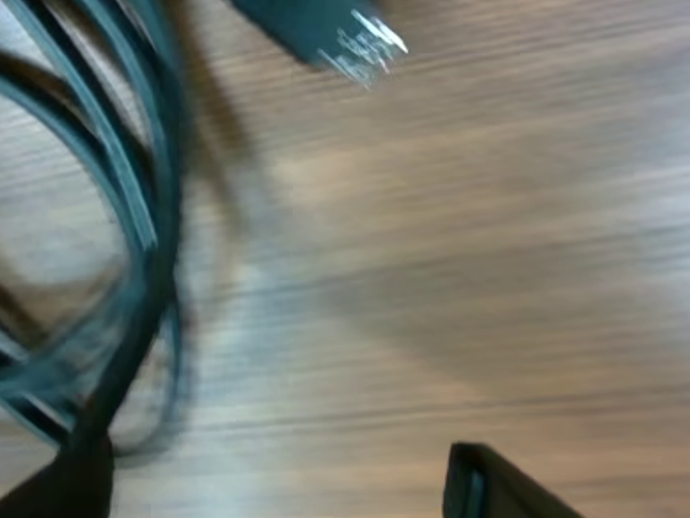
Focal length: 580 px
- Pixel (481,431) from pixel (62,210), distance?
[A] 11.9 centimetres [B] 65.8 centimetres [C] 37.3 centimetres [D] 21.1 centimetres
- [A] 11.9 centimetres
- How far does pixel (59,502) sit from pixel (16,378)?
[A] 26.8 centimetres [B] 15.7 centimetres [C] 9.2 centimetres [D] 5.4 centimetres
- [C] 9.2 centimetres
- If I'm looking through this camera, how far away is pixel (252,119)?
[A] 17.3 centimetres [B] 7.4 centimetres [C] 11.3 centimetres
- [C] 11.3 centimetres
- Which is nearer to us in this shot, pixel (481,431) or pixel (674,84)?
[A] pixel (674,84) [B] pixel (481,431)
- [A] pixel (674,84)
